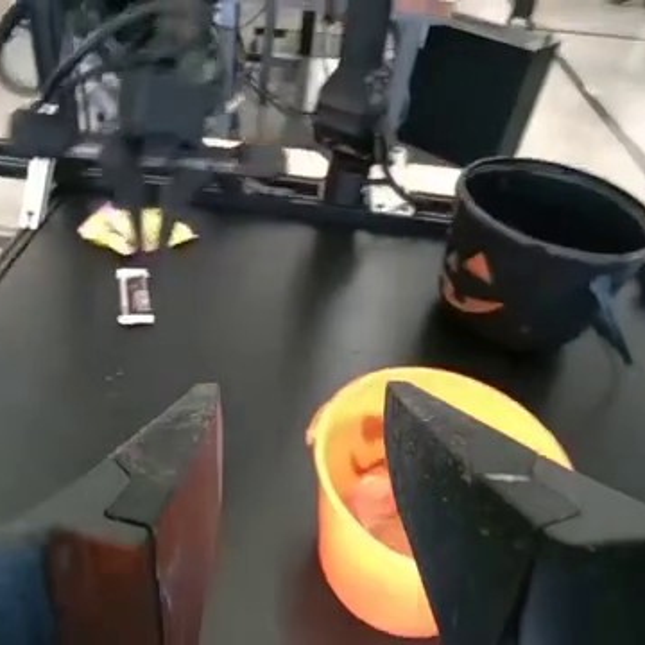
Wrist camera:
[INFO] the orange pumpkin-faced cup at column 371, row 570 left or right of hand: Right.
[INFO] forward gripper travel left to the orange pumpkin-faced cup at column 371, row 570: 16 centimetres.
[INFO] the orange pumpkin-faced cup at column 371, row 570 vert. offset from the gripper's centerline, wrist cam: 19 centimetres down.
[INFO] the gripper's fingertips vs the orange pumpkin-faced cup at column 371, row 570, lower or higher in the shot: Higher.
